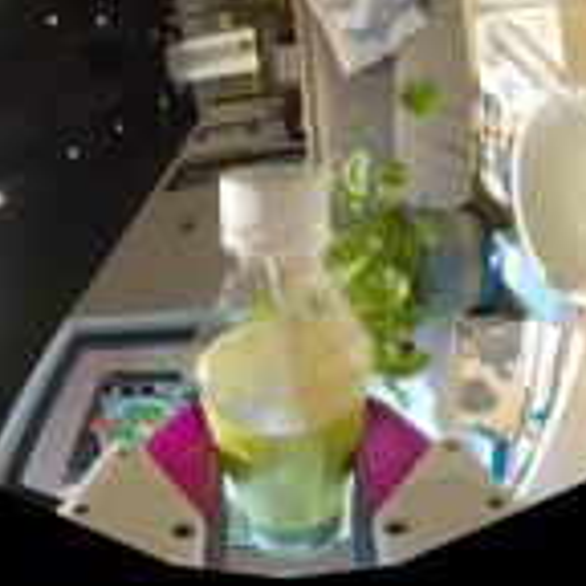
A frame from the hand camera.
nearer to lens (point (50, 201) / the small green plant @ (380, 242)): The small green plant @ (380, 242)
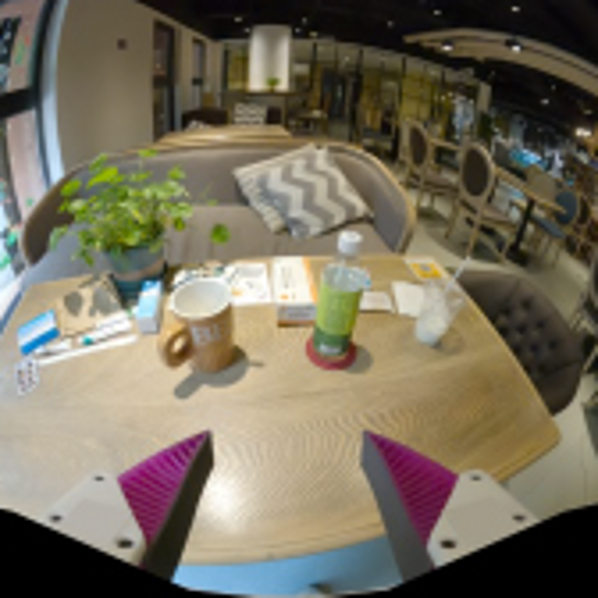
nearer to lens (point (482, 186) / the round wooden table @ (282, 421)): The round wooden table @ (282, 421)
